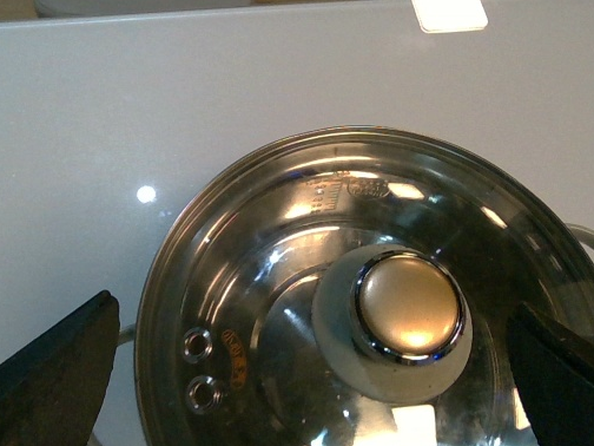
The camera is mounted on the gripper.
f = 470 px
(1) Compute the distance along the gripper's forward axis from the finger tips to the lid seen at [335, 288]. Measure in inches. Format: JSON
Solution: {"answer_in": 3.2}
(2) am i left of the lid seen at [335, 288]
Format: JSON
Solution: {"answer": true}
